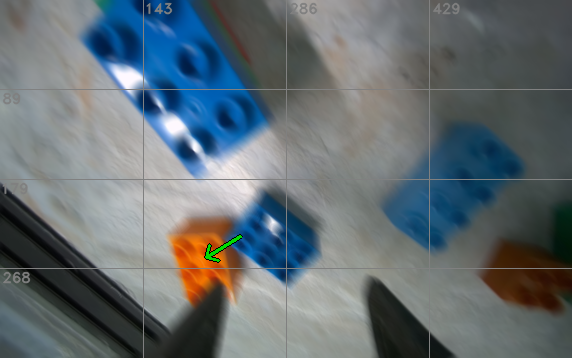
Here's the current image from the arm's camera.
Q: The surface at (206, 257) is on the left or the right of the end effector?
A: Left.
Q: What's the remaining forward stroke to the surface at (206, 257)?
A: Approx. 0.026 m.
